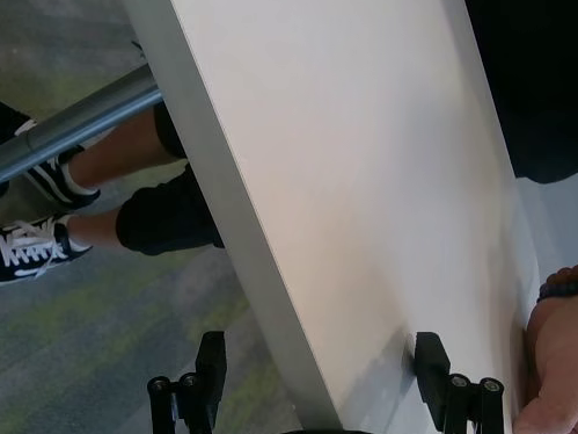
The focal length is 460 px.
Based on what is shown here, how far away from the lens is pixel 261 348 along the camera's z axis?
4.188ft

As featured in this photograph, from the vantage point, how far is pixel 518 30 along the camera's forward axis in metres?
0.434

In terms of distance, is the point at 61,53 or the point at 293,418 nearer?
the point at 61,53

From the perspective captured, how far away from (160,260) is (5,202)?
355mm

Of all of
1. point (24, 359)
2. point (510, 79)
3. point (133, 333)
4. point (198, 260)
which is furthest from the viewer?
point (198, 260)

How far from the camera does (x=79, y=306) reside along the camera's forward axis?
87.1 cm

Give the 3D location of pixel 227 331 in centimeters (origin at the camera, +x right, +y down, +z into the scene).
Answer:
(-15.9, 29.6, 118.3)

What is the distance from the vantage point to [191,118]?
0.387ft

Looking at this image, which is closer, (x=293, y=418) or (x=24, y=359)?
(x=24, y=359)

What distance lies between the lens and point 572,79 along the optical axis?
0.431 metres

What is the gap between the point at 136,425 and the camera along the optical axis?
89.7 centimetres

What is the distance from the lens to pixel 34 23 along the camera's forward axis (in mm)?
951

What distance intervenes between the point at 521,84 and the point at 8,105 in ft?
2.849

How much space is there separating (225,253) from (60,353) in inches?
20.55

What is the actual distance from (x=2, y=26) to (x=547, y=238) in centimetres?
132.0

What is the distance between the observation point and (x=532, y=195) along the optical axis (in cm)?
116.0

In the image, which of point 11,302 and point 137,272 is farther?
point 137,272

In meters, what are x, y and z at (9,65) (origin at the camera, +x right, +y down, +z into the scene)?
(-0.543, -0.294, 0.882)

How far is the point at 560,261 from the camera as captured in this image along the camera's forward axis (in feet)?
3.762

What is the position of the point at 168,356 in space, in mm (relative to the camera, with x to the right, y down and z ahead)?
(-267, 309, 1006)

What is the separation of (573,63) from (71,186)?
789mm

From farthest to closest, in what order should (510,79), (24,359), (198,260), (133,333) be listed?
(198,260), (133,333), (24,359), (510,79)

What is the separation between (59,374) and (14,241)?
0.828ft
